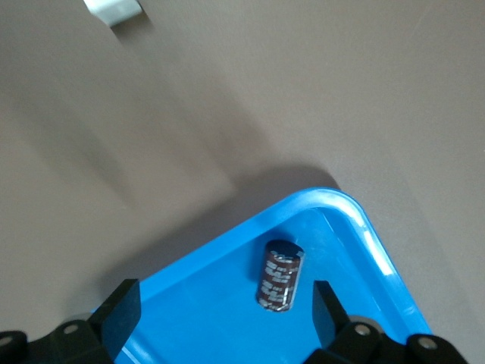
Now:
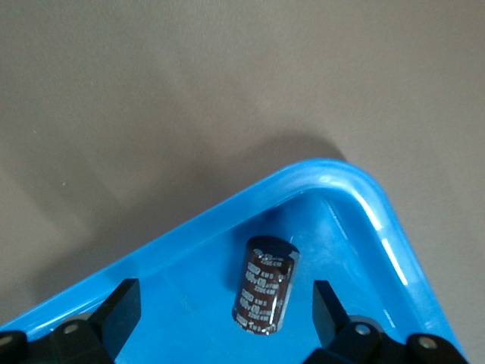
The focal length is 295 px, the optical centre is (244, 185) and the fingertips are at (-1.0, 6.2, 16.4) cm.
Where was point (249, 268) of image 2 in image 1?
[268, 265]
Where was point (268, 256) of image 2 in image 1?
[282, 256]
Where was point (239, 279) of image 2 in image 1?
[259, 272]
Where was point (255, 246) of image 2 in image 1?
[271, 249]
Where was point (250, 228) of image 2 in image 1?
[267, 235]
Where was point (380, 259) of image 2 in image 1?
[364, 256]
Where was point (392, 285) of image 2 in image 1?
[372, 275]
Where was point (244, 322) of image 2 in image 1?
[265, 304]
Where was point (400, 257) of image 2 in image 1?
[378, 255]
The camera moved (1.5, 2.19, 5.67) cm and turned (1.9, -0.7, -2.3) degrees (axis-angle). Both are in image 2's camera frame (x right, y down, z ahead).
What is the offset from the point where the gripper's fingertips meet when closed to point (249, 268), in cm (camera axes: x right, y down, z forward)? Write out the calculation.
Match in image 1: (268, 265)
Lens distortion: small
Corrected for the turn = (268, 265) rotated by (-1.9, 0.7, 2.3) degrees = (268, 277)
Shift in x = 268 − 249 = 19 px
Pixels from centre = 268 − 244 = 24 px
Depth = (focal length × move right − pixels from centre × move ahead) ÷ shift = (295 × 1.5 − 24 × 5.67) ÷ 19 = (442.5 − 136.08) ÷ 19 = 306.42 ÷ 19 = 16.1 cm
Right of the camera = (x − centre x) × depth ÷ focal length = (249 − 244) × 16.1 ÷ 295 = 0.3 cm
Down from the camera = (y − centre y) × depth ÷ focal length = (268 − 185) × 16.1 ÷ 295 = 4.5 cm
Offset = (right, down, depth) − fingertips = (0.3, 4.5, 16.1) − (-1.0, 6.2, 16.4) = (1.3, -1.7, -0.3) cm
Would closing now pinch that exact spot? maybe
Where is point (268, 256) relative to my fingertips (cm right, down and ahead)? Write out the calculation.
Match in image 1: (282, 256)
Lens distortion: small
Corrected for the turn = (282, 256) rotated by (-1.9, 0.7, 2.3) degrees = (283, 268)
Shift in x = 283 − 268 = 15 px
Pixels from centre = 283 − 244 = 39 px
Depth = (focal length × move right − pixels from centre × move ahead) ÷ shift = (295 × 1.5 − 39 × 5.67) ÷ 15 = (442.5 − 221.13) ÷ 15 = 221.37 ÷ 15 = 14.8 cm
Right of the camera = (x − centre x) × depth ÷ focal length = (268 − 244) × 14.8 ÷ 295 = 1.2 cm
Down from the camera = (y − centre y) × depth ÷ focal length = (256 − 185) × 14.8 ÷ 295 = 3.6 cm
Offset = (right, down, depth) − fingertips = (1.2, 3.6, 14.8) − (-1.0, 6.2, 16.4) = (2.2, -2.6, -1.6) cm
Would closing now pinch that exact spot? no
